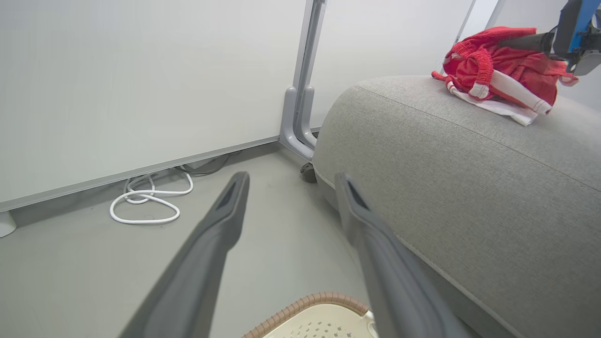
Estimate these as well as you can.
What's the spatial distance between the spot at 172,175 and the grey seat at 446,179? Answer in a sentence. The segment joining the spot at 172,175 and the grey seat at 446,179 has a length of 639 mm.
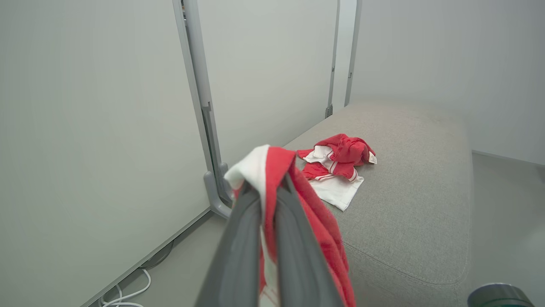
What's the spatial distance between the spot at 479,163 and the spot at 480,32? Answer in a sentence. The segment joining the spot at 479,163 and the spot at 480,32 has a length of 708 mm.
